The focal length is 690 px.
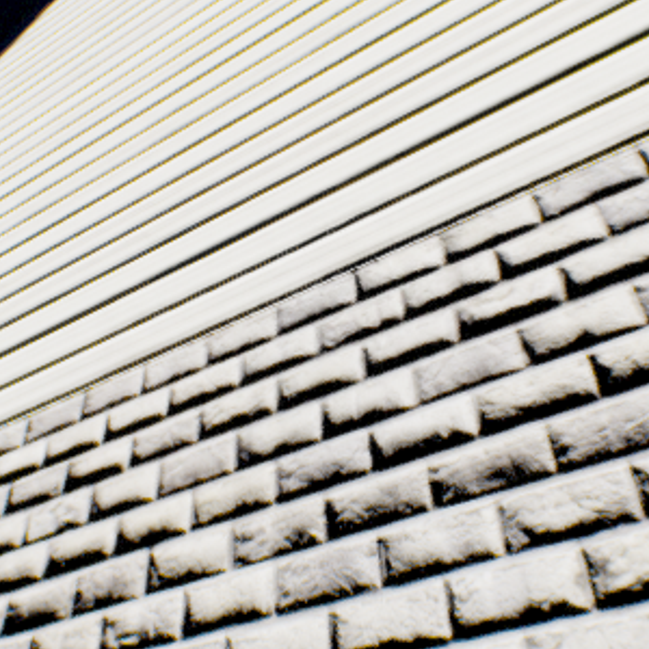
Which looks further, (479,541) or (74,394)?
(74,394)

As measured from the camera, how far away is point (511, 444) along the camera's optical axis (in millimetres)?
1404

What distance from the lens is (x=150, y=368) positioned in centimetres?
219

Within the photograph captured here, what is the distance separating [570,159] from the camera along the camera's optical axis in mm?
1664

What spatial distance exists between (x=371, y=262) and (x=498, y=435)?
2.09ft

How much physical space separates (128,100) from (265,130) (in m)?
1.23

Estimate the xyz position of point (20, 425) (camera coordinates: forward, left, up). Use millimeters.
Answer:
(2434, 1023, -324)

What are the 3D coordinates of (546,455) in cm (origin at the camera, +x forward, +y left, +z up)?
(135, -43, -24)

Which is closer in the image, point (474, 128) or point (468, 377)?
point (468, 377)

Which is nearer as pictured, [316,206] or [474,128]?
[474,128]

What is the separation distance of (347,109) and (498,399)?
1.26m

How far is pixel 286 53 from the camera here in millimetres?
2755

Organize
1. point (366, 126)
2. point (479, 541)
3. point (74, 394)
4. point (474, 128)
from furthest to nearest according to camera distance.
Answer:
point (74, 394), point (366, 126), point (474, 128), point (479, 541)

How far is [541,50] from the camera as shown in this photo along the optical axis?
1911mm

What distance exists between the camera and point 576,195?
63.0 inches

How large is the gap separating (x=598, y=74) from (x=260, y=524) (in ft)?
4.65

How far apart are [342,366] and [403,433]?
0.27 metres

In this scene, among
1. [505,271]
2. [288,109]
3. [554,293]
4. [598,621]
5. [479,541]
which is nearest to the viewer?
[598,621]

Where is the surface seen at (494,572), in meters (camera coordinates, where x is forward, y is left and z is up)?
(1.31, -0.31, -0.44)

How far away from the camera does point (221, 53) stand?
122 inches

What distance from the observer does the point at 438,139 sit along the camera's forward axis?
197cm

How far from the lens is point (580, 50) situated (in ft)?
5.98

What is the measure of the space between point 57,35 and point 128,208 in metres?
2.71
